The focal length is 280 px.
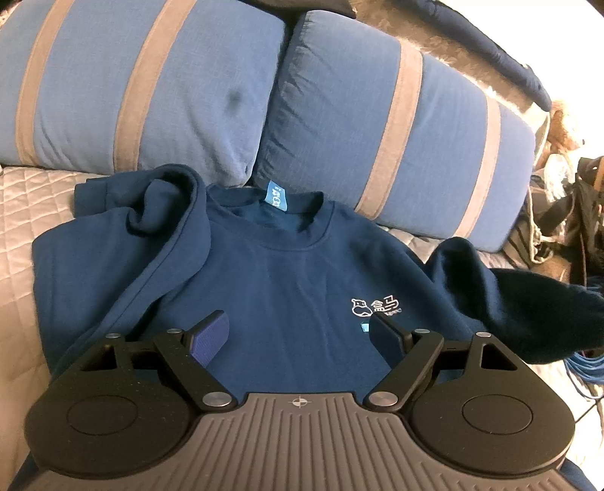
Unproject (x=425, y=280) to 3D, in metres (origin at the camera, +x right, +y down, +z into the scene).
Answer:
(0.152, 0.034, 0.311)

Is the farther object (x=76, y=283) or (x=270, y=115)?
(x=270, y=115)

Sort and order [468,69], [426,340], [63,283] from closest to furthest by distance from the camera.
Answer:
[426,340] < [63,283] < [468,69]

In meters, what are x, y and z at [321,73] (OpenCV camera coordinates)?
(0.030, -0.249, 0.332)

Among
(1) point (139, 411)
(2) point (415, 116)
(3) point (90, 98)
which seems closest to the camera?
(1) point (139, 411)

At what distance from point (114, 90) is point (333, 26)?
32.2cm

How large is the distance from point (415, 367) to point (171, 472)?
69 millimetres

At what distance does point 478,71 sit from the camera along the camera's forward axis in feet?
1.424

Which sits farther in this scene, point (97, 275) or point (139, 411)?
point (97, 275)

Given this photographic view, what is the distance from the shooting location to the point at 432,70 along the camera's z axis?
35.4 cm

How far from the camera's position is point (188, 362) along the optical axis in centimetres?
7.6

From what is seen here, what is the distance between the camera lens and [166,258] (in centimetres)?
19.2

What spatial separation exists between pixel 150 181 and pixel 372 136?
30.4 cm

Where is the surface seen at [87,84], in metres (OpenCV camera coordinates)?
(-0.285, -0.224, 0.241)

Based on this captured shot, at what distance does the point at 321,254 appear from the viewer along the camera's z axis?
1.115ft

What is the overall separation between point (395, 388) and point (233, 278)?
216 millimetres

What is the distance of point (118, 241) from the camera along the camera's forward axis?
0.751 feet

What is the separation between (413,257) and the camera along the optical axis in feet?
1.227

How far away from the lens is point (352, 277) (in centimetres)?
33.2

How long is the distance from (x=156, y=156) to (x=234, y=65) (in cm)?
16.3

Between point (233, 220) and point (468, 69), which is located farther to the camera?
point (468, 69)

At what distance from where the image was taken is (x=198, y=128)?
1.058 feet

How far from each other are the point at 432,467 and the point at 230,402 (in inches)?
1.93
